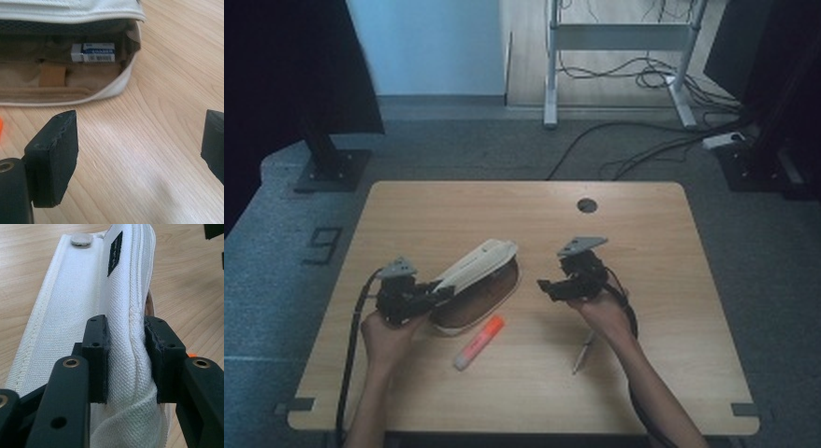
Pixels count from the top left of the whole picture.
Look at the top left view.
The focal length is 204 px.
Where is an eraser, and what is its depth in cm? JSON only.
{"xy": [92, 52], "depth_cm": 20.0}
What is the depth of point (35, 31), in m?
0.175
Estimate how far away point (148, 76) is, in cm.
20.3
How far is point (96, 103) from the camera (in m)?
0.189
